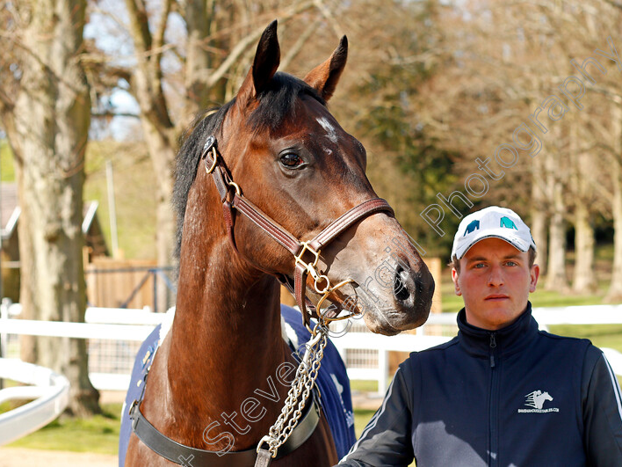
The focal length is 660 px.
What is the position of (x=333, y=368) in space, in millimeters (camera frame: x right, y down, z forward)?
(103, 621, 3028)

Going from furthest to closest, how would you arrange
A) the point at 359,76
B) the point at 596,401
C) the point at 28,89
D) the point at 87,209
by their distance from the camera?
the point at 87,209 → the point at 359,76 → the point at 28,89 → the point at 596,401

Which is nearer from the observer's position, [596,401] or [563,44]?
[596,401]

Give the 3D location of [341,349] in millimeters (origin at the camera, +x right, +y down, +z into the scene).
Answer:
(255, 973, 5530)

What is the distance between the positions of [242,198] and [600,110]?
55.0 feet

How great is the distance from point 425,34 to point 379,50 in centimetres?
740

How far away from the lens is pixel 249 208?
1917 millimetres

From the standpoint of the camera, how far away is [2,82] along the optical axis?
8828 mm

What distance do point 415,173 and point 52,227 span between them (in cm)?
1800

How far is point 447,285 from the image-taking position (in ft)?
85.0

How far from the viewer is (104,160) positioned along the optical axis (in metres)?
14.6

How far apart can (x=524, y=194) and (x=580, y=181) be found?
1.71 m

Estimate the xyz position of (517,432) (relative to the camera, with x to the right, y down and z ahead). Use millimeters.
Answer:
(533, 512, 1683)

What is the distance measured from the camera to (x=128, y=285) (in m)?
16.3

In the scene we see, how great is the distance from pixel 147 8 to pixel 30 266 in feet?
21.4

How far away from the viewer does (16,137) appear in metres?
6.89

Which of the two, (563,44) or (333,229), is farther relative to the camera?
(563,44)

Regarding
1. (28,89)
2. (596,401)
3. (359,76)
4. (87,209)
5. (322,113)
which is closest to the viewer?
(596,401)

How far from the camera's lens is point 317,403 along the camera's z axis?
7.54 ft

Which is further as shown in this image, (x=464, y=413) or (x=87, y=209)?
(x=87, y=209)

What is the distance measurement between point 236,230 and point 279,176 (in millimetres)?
222

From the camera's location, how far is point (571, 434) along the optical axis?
1.65 m

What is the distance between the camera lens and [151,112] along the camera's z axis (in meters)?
9.72
